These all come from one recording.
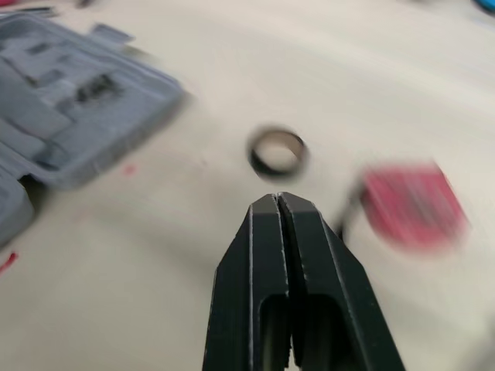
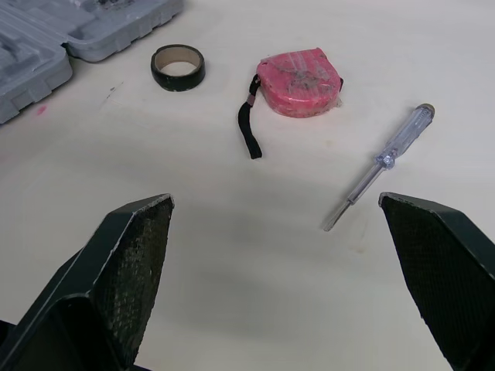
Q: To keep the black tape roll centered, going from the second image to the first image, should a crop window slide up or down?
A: down
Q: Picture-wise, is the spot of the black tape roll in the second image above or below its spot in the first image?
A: above
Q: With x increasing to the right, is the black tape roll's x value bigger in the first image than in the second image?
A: yes
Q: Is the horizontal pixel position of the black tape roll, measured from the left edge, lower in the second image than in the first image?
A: yes
